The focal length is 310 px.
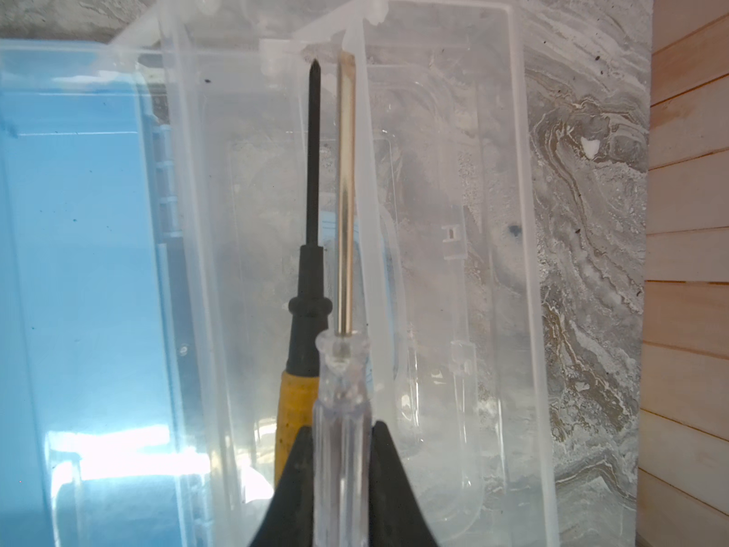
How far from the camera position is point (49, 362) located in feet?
0.567

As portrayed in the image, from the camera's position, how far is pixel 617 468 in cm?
31.7

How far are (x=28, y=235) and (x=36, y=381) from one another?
8.6 cm

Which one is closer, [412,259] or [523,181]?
[412,259]

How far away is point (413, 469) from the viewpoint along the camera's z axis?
25.3cm

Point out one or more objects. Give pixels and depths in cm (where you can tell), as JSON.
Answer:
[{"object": "yellow-and-black screwdriver", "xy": [303, 332], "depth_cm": 10.4}, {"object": "clear-handled screwdriver", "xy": [346, 189]}]

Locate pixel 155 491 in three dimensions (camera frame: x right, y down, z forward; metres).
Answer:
(-0.142, 0.138, 0.195)

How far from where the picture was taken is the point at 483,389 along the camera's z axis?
0.890 feet

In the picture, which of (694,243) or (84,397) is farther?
(694,243)

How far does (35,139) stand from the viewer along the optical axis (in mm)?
167

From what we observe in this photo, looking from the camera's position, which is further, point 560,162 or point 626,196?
point 626,196

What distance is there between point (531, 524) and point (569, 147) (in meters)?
0.315

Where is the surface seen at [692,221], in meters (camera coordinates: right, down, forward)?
(0.333, -0.051, 0.350)

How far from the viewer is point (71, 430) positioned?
17.8cm

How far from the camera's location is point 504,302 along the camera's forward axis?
0.276m

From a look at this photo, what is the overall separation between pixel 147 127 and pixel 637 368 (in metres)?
0.460

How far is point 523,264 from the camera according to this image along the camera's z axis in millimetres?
281

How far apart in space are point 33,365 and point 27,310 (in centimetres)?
3.2
